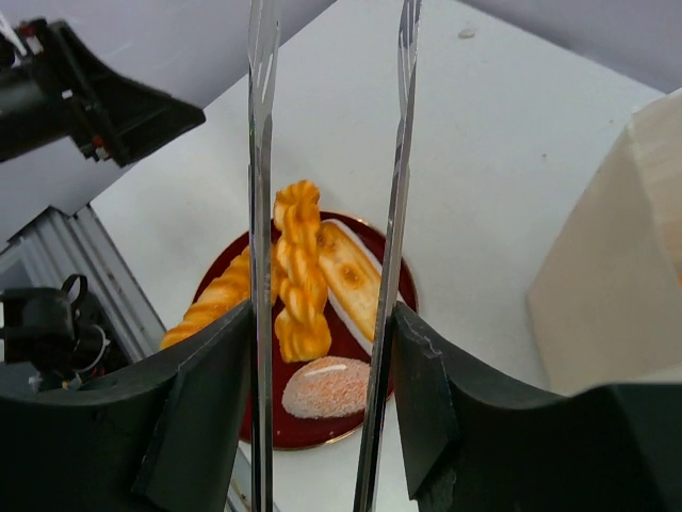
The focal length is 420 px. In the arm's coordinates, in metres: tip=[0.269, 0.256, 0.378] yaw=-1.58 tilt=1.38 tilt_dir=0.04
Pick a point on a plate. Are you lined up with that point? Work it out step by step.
Plate: pixel (294, 432)
Going straight down, the gripper lands at: (414, 425)
Gap right in the picture ≈ -0.137 m
Gap up in the picture ≈ -0.005 m
Picture right, in the arm's axes = (cos(yaw), sin(yaw)) = (cos(-1.58), sin(-1.58)) = (-0.009, -1.000)
Picture up, in the arm's axes = (-sin(yaw), cos(yaw)) = (1.000, -0.009)
Move = gap right * picture right + gap up * picture up = -0.137 * (-0.009, -1.000) + (-0.005) * (1.000, -0.009) = (-0.004, 0.137) m
Goal = tip + move = (0.269, 0.256) + (-0.004, 0.137) = (0.265, 0.393) m
Length of the move = sqrt((-0.004)^2 + 0.137^2) = 0.137 m
Lined up (within 0.02 m)? 0.137 >= 0.02, so no
